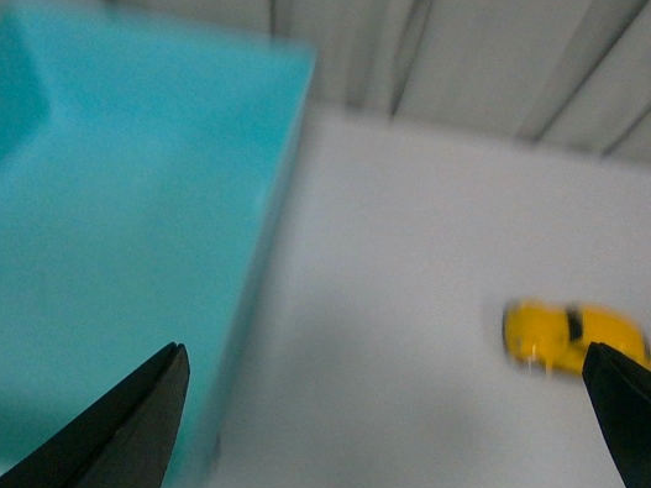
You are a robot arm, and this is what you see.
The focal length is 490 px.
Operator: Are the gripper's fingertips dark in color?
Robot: Yes, the gripper's fingertips at the bottom of the photo are black.
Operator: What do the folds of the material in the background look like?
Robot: They run as upright pleats with darker lines of shadow between them, like a curtain.
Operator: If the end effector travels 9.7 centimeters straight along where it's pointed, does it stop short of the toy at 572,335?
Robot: Yes.
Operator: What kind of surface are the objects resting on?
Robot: A plain whitish-grey flat surface
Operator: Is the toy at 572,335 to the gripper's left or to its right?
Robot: Right.
